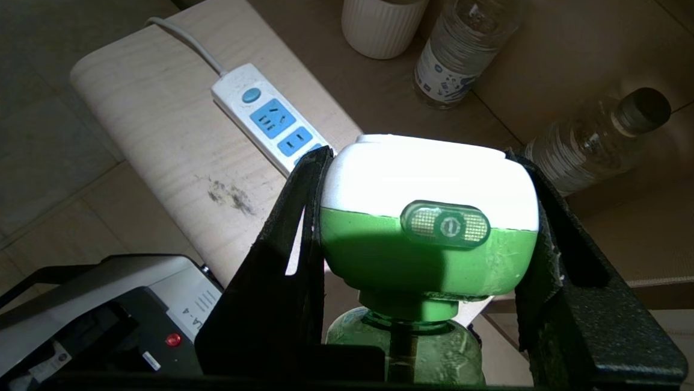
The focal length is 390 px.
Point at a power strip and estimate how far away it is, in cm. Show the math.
Pixel: (279, 131)
Edges: (247, 136), (286, 99)
Apparent size = sqrt((286 - 247)^2 + (136 - 99)^2) = 54 px
Physical size: about 5.5 cm
Depth = focal length * physical size / apparent size = 390 * 5.5 / 54 = 39.7 cm
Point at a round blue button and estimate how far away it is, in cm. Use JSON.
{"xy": [252, 93], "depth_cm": 39.5}
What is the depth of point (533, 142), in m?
0.385
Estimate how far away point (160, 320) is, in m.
0.776
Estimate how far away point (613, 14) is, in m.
0.294
